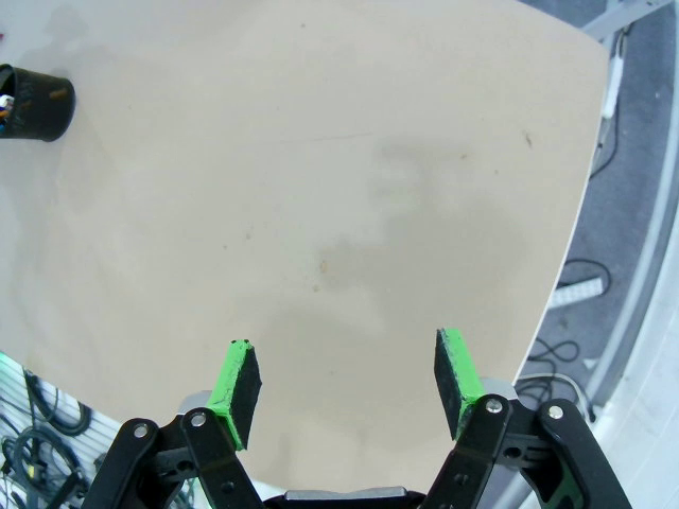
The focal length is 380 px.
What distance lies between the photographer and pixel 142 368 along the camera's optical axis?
39.3cm

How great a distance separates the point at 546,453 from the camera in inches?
3.24

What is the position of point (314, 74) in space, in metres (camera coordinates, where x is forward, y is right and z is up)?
(0.321, -0.023, 0.170)

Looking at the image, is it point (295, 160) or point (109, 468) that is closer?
point (109, 468)

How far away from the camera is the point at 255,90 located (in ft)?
1.07

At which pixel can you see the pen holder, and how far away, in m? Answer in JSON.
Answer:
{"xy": [37, 103], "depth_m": 0.283}

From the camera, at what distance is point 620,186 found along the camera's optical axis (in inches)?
44.86

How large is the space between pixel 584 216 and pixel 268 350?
1.27 meters

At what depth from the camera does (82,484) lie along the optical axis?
1.908 ft

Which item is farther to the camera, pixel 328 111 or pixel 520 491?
pixel 520 491

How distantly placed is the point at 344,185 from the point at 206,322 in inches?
7.71

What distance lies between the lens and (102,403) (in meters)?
0.41

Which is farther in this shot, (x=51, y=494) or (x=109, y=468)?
(x=51, y=494)

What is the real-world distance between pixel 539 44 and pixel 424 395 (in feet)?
1.22

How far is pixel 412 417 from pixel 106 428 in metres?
0.58

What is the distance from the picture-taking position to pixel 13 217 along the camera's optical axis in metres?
0.38

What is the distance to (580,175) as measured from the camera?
31.7cm

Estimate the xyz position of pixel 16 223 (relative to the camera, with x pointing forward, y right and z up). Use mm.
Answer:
(375, -426, 51)
